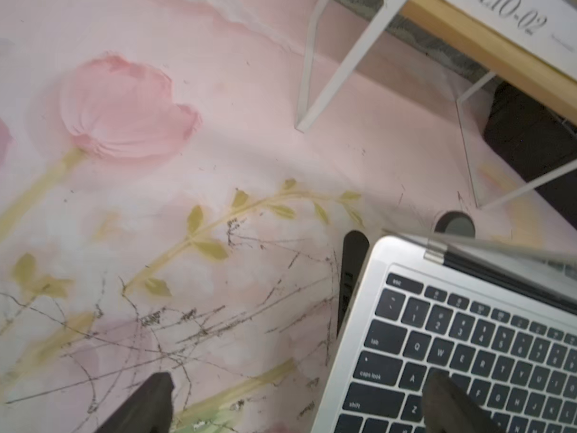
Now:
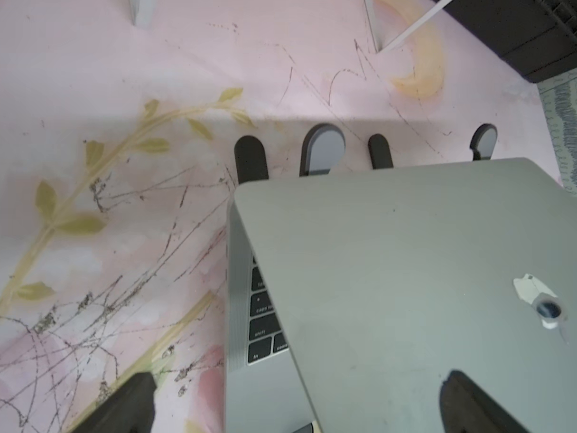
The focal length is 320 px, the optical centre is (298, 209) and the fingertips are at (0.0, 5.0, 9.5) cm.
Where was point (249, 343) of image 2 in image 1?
[340, 413]
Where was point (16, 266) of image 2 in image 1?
[153, 259]
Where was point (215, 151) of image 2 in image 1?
[328, 234]
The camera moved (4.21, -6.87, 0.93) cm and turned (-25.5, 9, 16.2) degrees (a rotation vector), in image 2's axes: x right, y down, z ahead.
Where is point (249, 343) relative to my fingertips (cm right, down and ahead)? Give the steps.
Same point in image 1: (340, 413)
Lens distortion: small
Corrected for the turn = (340, 413) rotated by (25.5, -9, -16.2) degrees = (315, 239)
Shift in y = 239 - 343 = -104 px
Pixels from centre = 239 - 209 = 30 px
Depth = (focal length × move down - pixels from centre × move ahead) / shift = (320 × (-6.87) - 30 × 0.93) / (-104) = (-2198.4 - 27.9) / (-104) = -2226.3 / (-104) = 21.4 cm
Right of the camera ≈ -3.3 cm
Down from the camera ≈ 8.4 cm
Offset = (right, down, depth) - fingertips = (-3.3, 8.4, 21.4) - (0.0, 5.0, 9.5) = (-3.3, 3.4, 11.9) cm
If I closed now, would that point be between the fingertips? no
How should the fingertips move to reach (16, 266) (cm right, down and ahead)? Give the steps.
Same point in image 1: (153, 259)
Lens distortion: small
Corrected for the turn = (153, 259) rotated by (25.5, -9, -16.2) degrees = (88, 164)
Shift in y = 164 - 266 = -102 px
Pixels from centre = 164 - 209 = -45 px
Depth = (focal length × move down - pixels from centre × move ahead) / shift = (320 × (-6.87) - (-45) × 0.93) / (-102) = (-2198.4 - (-41.85)) / (-102) = -2156.55 / (-102) = 21.1 cm
Right of the camera ≈ -18.6 cm
Down from the camera ≈ 3.6 cm
Offset = (right, down, depth) - fingertips = (-18.6, 3.6, 21.1) - (0.0, 5.0, 9.5) = (-18.6, -1.4, 11.6) cm
If I closed now, would that point be between the fingertips? no
